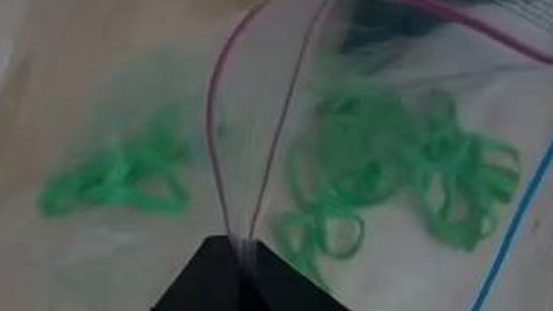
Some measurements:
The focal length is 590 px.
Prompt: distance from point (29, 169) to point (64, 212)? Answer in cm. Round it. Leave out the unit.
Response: 2

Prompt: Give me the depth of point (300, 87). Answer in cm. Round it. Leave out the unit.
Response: 28

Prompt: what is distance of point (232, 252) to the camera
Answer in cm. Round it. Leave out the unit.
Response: 9

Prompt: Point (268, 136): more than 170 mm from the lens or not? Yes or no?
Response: Yes

